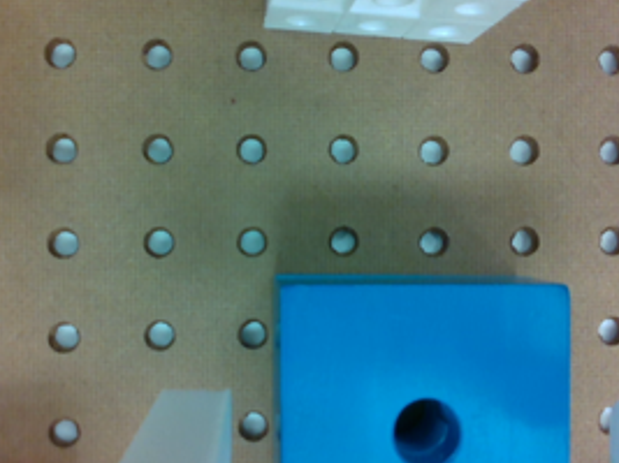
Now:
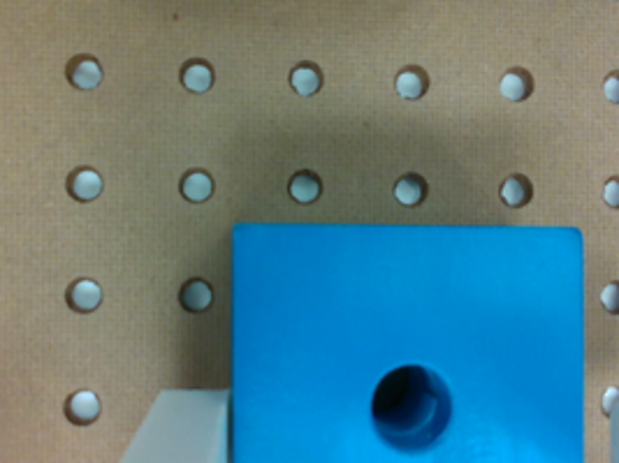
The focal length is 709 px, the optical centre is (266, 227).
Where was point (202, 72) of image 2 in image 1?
[256, 146]
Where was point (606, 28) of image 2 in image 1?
[601, 100]
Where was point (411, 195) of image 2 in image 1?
[434, 246]
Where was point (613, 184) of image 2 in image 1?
[609, 233]
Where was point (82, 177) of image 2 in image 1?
[156, 235]
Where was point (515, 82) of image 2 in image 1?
[523, 147]
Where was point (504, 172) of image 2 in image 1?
[514, 226]
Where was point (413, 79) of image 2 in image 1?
[435, 147]
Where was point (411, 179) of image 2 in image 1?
[434, 232]
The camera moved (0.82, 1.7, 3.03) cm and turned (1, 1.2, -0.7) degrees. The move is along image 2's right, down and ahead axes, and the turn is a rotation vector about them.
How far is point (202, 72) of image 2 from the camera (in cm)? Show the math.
Same point in image 1: (256, 146)
Lens distortion: small
Without the rotation = (256, 146) rotated by (-1, -1.2, 0.7) degrees = (242, 158)
Disparity in y = 158 − 72 = 86 px
Pixels from centre = 158 − 227 = -69 px
Depth = (focal length × move down − pixels from centre × move ahead) ÷ disparity = (709 × 1.7 − (-69) × 3.03) ÷ 86 = (1205.3 − (-209.07)) ÷ 86 = 1414.37 ÷ 86 = 16.4 cm
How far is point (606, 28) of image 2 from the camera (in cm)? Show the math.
Same point in image 1: (601, 100)
Lens distortion: small
Without the rotation = (601, 100) rotated by (-1, -1.2, 0.7) degrees = (583, 118)
Disparity in y = 118 − 28 = 90 px
Pixels from centre = 118 − 227 = -109 px
Depth = (focal length × move down − pixels from centre × move ahead) ÷ disparity = (709 × 1.7 − (-109) × 3.03) ÷ 90 = (1205.3 − (-330.27)) ÷ 90 = 1535.57 ÷ 90 = 17.1 cm
